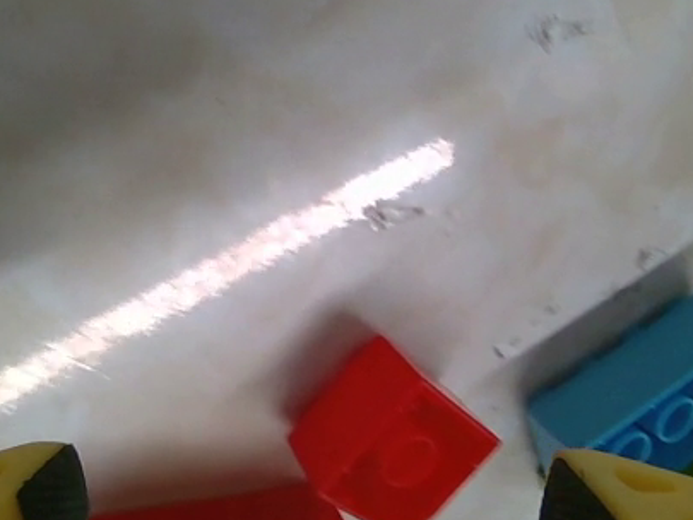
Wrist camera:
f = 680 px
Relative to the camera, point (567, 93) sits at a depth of 152 millimeters.
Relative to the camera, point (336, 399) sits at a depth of 147 millimeters.
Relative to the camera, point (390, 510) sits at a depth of 147 millimeters.
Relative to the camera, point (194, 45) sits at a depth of 114 millimeters.
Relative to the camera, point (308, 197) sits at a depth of 135 millimeters.
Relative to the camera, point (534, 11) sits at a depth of 140 millimeters.
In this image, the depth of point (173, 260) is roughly 128 millimeters.
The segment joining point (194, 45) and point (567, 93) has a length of 84 millimeters.
